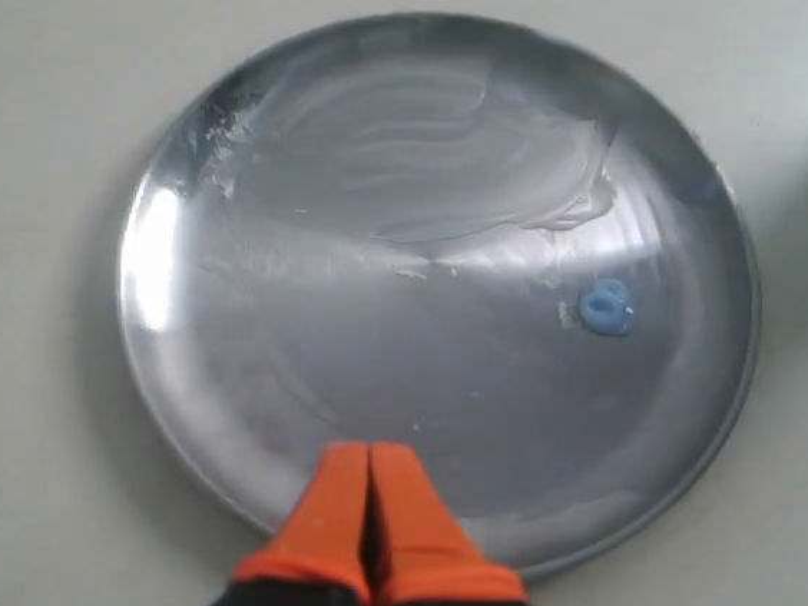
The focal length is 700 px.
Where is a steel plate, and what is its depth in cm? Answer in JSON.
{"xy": [270, 400], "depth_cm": 27.6}
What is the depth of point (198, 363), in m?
0.28
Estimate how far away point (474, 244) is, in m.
0.31
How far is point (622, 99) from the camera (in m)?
0.33
